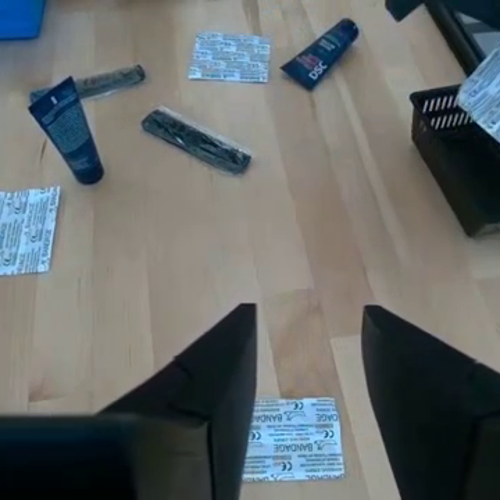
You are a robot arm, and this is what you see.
The move that takes the tool tip to the dark blue tube @ (56, 110), in its own frame, is 0.186 metres left, 0.032 metres up and 0.286 metres forward.
